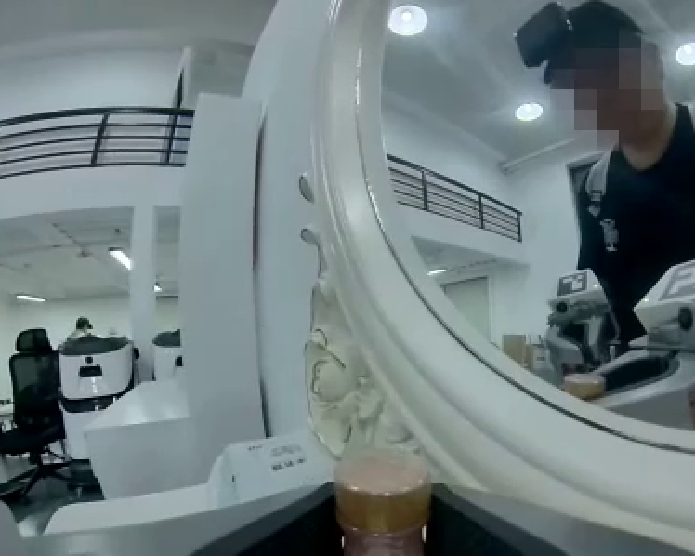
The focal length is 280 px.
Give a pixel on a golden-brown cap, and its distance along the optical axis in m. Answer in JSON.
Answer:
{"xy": [381, 506], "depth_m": 0.065}

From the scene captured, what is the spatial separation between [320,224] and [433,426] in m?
0.209

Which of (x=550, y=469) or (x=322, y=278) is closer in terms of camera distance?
(x=550, y=469)

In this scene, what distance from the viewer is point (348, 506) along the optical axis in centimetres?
6.9

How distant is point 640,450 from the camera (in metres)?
0.055

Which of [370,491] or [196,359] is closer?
[370,491]

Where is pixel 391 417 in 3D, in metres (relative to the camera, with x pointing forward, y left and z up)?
(0.179, -0.029, -0.097)

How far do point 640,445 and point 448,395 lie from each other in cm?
8.8

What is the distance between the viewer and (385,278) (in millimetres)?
201

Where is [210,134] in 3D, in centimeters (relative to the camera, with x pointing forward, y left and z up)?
(97.7, 48.8, 52.2)

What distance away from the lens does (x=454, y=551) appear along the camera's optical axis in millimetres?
54

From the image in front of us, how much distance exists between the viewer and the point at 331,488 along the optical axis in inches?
3.15

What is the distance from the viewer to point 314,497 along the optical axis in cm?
7.5

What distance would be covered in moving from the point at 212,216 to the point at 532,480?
104.5cm

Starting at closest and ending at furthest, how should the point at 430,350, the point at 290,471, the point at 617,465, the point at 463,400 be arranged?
the point at 617,465 → the point at 463,400 → the point at 430,350 → the point at 290,471

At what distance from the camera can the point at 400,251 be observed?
0.220 meters

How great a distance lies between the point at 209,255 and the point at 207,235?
2.69 inches

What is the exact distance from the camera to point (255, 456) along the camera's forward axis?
27.2 centimetres
